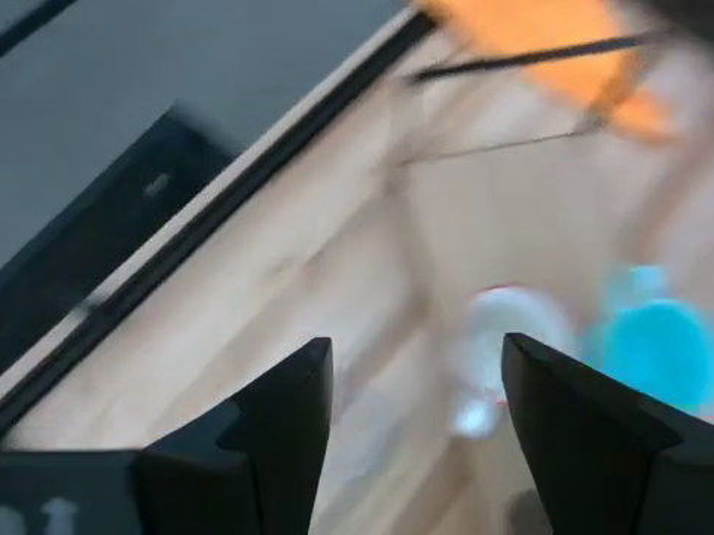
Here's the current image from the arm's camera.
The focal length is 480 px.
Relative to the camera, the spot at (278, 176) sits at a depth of 0.535m.
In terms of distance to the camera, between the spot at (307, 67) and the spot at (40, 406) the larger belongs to the spot at (307, 67).
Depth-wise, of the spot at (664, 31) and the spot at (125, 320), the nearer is the spot at (125, 320).
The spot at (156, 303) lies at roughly 0.493m from the camera.
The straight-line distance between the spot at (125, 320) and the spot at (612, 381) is 0.495m.
